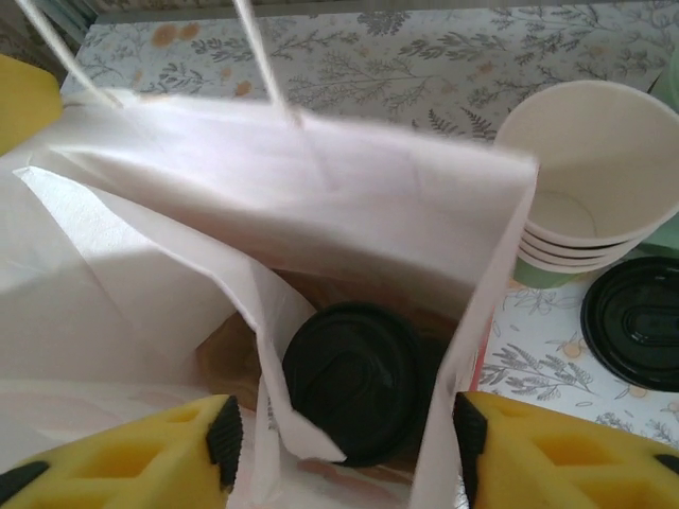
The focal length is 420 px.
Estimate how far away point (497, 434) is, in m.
0.074
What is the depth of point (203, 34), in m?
0.535
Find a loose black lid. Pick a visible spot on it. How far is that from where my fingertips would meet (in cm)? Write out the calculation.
Where the fingertips would meet: pixel (347, 411), depth ≈ 9.3 cm
Loose black lid: pixel (634, 317), depth ≈ 28.9 cm
Ahead = object depth - fingertip depth = 28.9 - 9.3 = 19.6 cm
Right of the fingertips ≈ 20.5 cm
Down from the fingertips ≈ 0.9 cm
Total distance = sqrt(ahead^2 + right^2 + down^2) = sqrt(19.6^2 + 20.5^2 + 0.9^2) = 28.4 cm
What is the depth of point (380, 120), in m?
0.421
